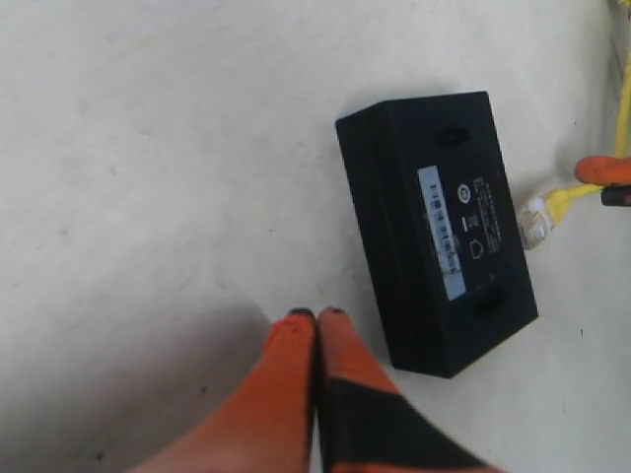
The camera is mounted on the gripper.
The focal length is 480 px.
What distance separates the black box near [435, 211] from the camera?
141 mm
